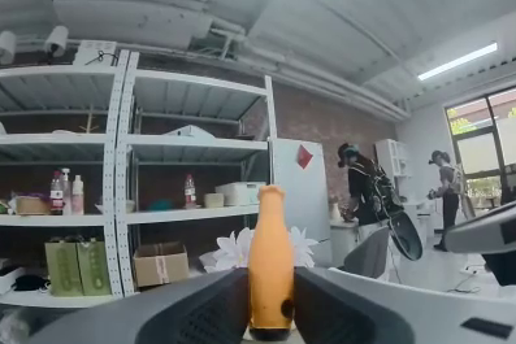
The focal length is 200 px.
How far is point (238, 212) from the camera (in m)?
1.157
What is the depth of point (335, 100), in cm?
290.0
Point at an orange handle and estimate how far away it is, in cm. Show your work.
Position in the image: (270, 270)
Edge pixels: (248, 262), (293, 262)
Size in pixels = 293 - 248 = 45 px
Actual size ≈ 2.4 cm
Distance from the camera = focal length * actual size / size in pixels = 200 * 2.4 / 45 = 10.7 cm
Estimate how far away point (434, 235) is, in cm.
277.9
